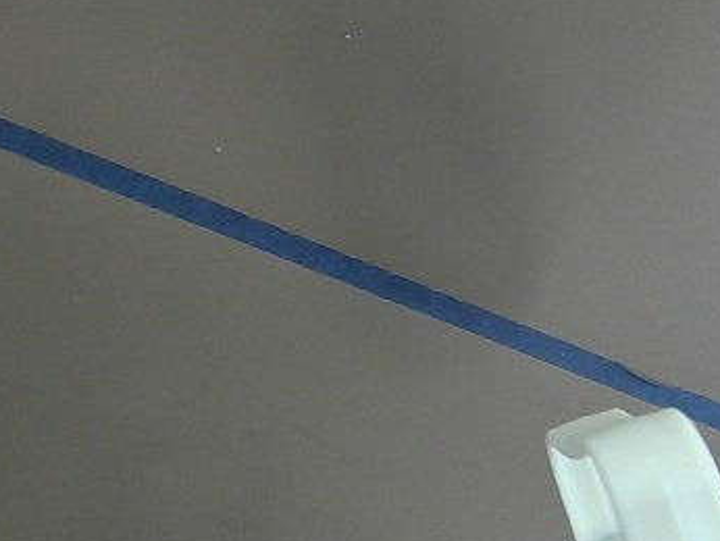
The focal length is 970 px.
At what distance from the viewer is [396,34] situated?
1.168 ft

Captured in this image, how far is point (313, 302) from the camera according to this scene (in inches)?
14.26

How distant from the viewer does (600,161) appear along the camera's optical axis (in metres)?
0.359

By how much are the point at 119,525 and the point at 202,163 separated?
0.137m

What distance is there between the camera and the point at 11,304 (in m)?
0.362

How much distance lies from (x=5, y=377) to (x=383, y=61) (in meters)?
0.177

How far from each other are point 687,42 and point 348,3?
0.127 metres

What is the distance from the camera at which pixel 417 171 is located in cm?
35.9

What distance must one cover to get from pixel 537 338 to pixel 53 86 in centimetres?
19.5

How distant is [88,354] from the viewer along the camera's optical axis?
1.192 ft

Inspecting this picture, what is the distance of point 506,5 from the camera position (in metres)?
0.355

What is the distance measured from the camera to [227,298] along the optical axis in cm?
36.2

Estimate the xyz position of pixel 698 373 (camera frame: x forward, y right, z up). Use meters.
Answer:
(0.364, 0.131, -0.040)

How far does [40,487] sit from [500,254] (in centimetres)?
18.9

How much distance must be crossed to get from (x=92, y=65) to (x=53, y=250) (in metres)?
0.067

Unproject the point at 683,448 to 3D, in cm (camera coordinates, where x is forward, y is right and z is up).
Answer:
(16.1, 5.6, -3.1)

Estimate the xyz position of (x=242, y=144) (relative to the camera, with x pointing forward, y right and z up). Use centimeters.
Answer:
(35.8, -4.2, 4.5)

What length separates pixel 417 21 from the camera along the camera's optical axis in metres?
0.356
